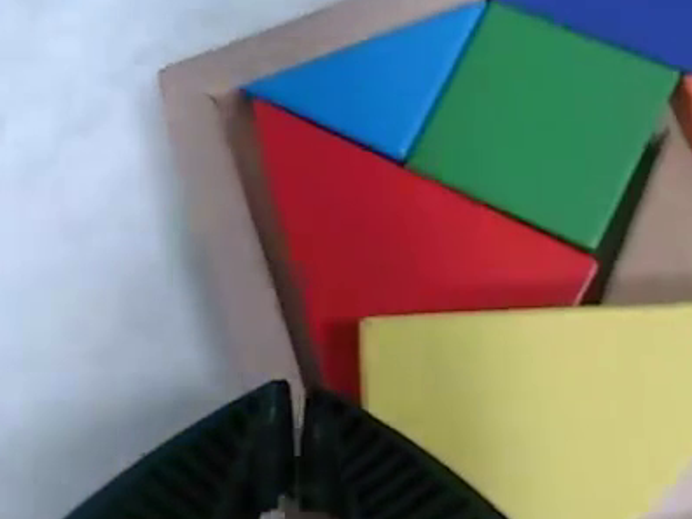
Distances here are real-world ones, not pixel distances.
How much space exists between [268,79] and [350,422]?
7.1 cm

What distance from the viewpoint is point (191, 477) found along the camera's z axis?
10.5cm

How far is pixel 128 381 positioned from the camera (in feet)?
0.484

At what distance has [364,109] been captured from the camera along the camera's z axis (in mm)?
149

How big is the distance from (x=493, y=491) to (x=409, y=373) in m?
0.023

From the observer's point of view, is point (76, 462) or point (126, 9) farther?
point (126, 9)

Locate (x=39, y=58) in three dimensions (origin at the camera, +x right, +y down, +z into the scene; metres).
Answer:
(-0.065, -0.042, 0.168)

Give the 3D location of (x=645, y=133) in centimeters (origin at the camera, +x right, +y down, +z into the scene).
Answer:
(5.2, -2.2, 14.0)

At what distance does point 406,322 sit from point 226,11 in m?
0.079

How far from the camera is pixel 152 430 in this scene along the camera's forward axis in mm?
145

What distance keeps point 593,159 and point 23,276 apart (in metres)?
0.110

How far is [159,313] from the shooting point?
0.151 metres

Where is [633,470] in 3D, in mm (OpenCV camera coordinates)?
(46, 34, 126)

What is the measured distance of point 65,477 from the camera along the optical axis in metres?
0.144

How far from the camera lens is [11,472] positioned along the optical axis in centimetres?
14.5

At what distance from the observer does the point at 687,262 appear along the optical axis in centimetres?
13.8

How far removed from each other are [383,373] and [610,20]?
77 mm

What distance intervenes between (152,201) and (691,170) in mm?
101

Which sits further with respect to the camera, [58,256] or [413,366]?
[58,256]

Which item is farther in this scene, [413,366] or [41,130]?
[41,130]

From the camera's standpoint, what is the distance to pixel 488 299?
0.137m
